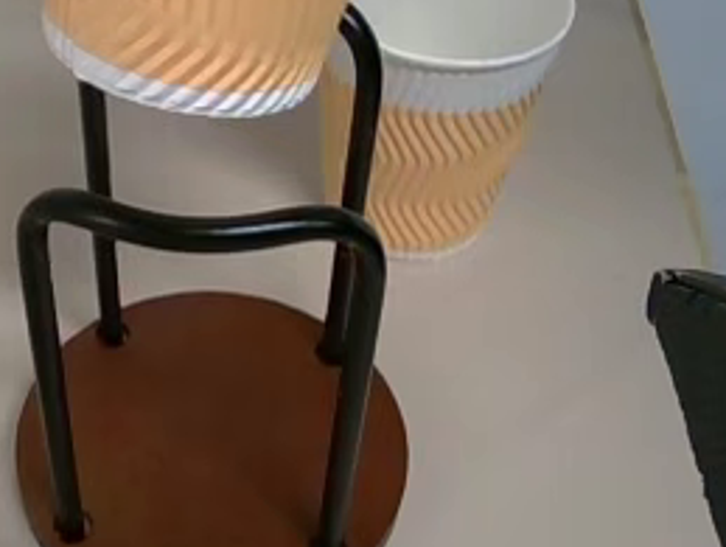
(1) Which sits in front relative to the camera, the surface at [674, 141] or the holder seen at [217, 455]? Reply in plain English.
Solution: The holder seen at [217, 455] is nearer the lens.
(2) How far away from the viewer does the surface at [402, 161] sit? Reply in plain English.
Solution: Estimated at 12.8 inches.
(3) Depth check: which is nearer the camera, the surface at [637, 40] or the surface at [463, 458]? Reply in plain English.
Solution: The surface at [463, 458], by the look of it.
(4) Find the distance between the surface at [696, 427] and the camera. Reply in plain English.
Solution: It's about 4.1 inches away.
